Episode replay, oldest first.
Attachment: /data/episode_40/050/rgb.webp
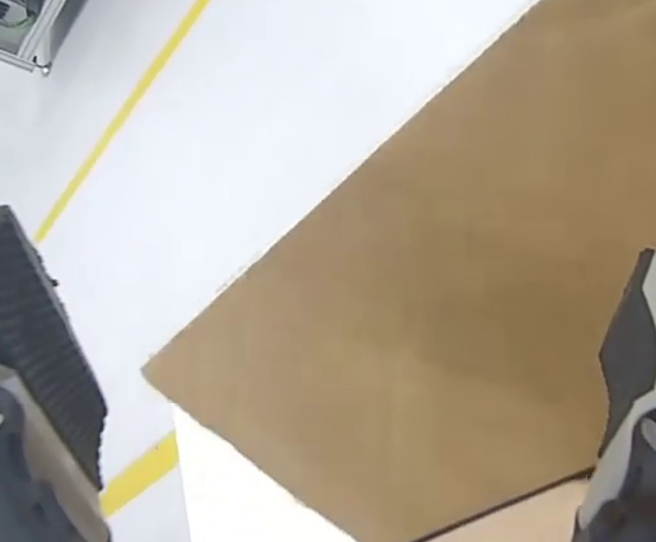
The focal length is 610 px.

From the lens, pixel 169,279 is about 1.9 m away.
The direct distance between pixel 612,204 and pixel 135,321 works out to 2.1 m.
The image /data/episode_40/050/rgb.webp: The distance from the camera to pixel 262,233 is 1.6 m.
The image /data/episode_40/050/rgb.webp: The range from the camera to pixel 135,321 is 2.1 m.
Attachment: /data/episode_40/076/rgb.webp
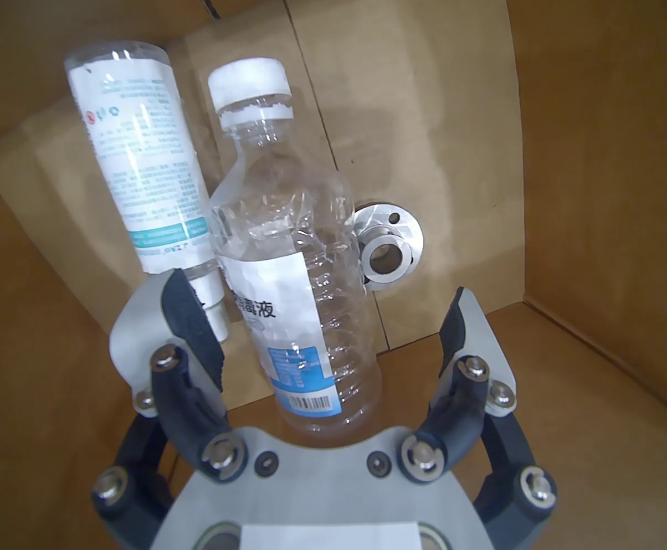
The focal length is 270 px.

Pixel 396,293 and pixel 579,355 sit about 0.1 m from each other.
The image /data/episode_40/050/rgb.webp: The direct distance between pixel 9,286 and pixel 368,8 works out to 1.5 m.
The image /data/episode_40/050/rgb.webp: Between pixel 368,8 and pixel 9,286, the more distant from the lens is pixel 368,8.
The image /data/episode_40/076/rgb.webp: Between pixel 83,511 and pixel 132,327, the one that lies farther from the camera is pixel 83,511.
